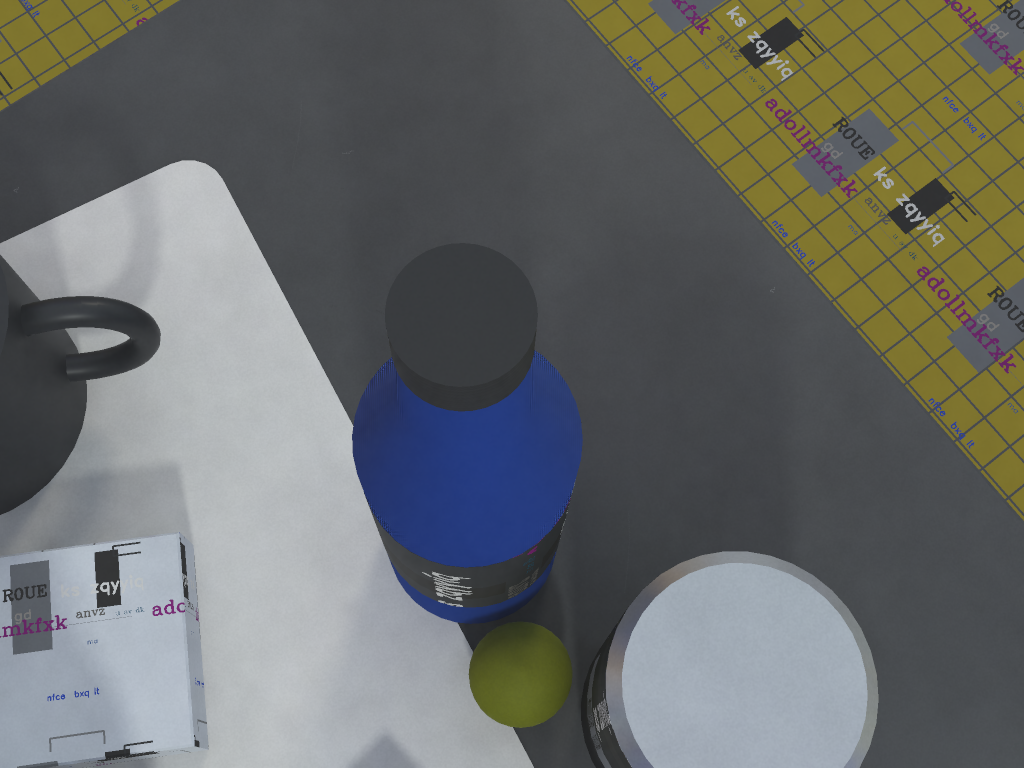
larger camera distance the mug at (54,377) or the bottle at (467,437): The mug
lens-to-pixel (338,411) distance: 50.4 centimetres
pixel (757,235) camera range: 52.9 centimetres
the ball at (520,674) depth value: 44.4 centimetres
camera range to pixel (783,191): 152.2 centimetres
